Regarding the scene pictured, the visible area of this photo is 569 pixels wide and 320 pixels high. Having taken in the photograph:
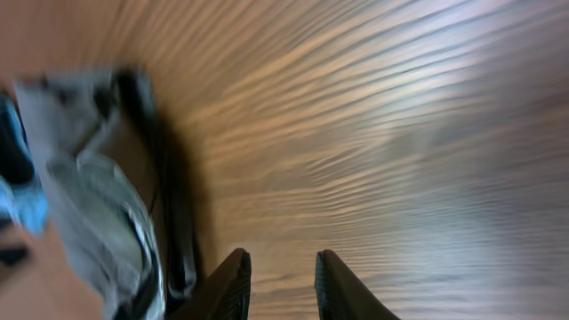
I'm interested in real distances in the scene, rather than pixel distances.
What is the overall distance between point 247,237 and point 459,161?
185mm

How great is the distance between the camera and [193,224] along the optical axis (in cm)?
30.8

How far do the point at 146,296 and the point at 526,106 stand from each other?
1.037ft

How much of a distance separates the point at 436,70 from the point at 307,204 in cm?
12.2

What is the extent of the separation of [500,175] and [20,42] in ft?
1.899

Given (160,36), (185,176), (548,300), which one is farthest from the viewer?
(185,176)

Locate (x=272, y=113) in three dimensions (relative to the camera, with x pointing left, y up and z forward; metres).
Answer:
(0.007, 0.033, 0.210)

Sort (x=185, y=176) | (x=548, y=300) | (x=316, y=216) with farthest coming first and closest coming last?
(x=185, y=176) → (x=316, y=216) → (x=548, y=300)

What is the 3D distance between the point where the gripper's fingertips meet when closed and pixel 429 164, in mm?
111

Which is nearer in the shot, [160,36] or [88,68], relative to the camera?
[160,36]

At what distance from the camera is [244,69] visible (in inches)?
8.31

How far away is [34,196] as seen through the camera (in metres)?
0.521

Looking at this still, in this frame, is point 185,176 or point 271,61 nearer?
point 271,61

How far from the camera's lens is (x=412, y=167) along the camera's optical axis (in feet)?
0.548

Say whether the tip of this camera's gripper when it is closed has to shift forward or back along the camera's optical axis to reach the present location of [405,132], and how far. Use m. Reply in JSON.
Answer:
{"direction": "forward", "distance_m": 0.069}

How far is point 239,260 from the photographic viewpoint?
8.3cm

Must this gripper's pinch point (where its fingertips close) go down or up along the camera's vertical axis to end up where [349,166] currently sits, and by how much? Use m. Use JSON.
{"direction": "up", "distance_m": 0.030}

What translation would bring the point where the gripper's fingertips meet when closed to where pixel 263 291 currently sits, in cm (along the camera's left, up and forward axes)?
(1.7, -9.3, 18.3)

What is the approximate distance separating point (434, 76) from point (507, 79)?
0.031 m

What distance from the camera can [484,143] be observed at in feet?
0.474

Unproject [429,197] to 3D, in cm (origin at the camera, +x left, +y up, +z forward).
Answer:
(-8.6, -2.3, 16.7)

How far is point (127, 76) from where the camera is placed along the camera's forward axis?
28.0 cm

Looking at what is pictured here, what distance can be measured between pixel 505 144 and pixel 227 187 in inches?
7.95

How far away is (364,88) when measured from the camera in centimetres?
16.8

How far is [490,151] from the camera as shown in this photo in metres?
0.144

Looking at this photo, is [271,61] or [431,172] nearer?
[431,172]

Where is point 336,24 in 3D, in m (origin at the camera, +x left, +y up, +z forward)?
(-0.032, 0.078, 0.166)
